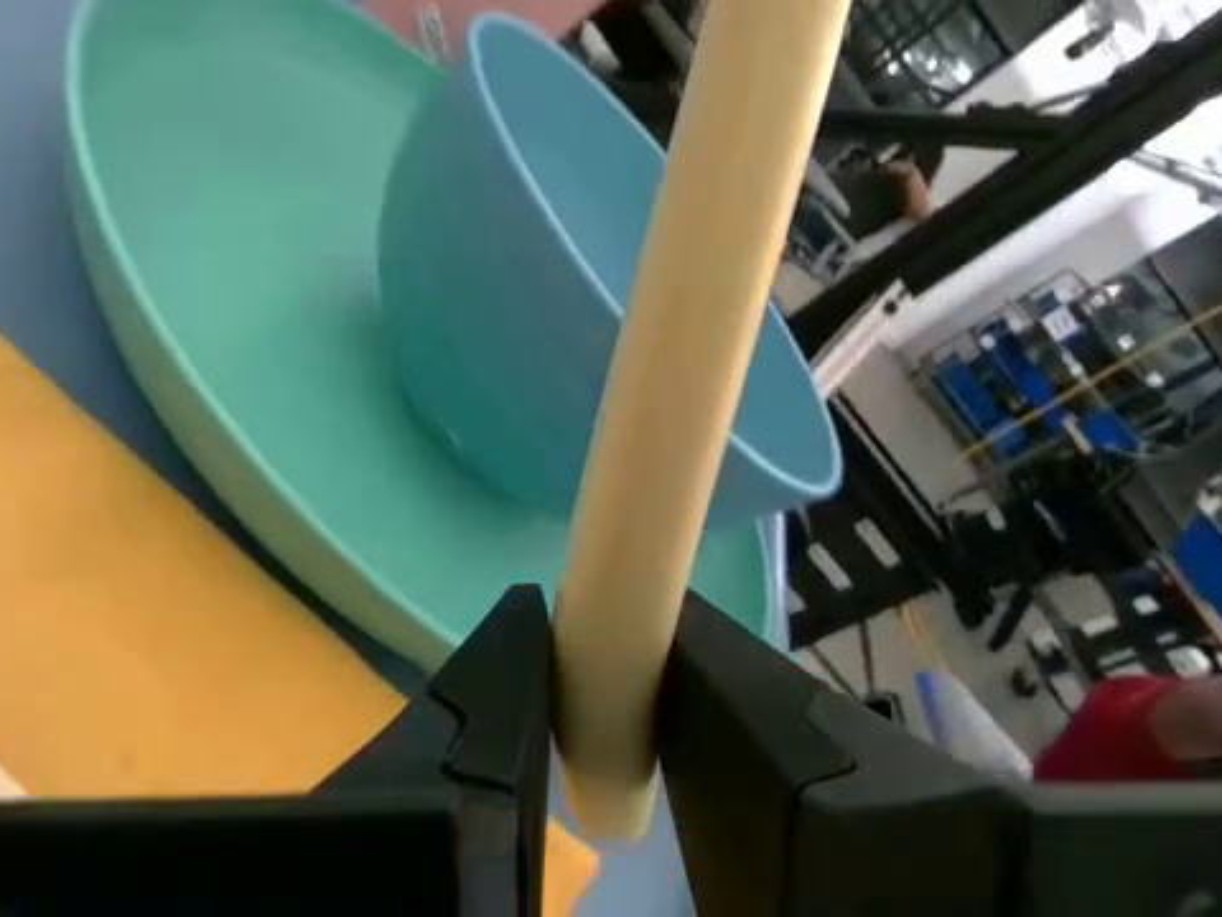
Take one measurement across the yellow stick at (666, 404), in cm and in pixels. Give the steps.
Actual size ≈ 1.2 cm
Endpoints: (607, 390), (731, 420)
Apparent size = √((731 − 607)² + (420 − 390)²) = 128 px
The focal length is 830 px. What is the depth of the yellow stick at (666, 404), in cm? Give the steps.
Distance from the camera = focal length × actual size ÷ apparent size = 830 × 1.2 ÷ 128 = 7.8 cm
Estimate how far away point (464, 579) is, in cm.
20.7
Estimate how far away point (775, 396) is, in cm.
25.2
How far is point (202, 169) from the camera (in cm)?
21.5
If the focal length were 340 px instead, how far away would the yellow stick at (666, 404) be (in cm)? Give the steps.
Distance from the camera = focal length × actual size ÷ apparent size = 340 × 1.2 ÷ 128 = 3.2 cm
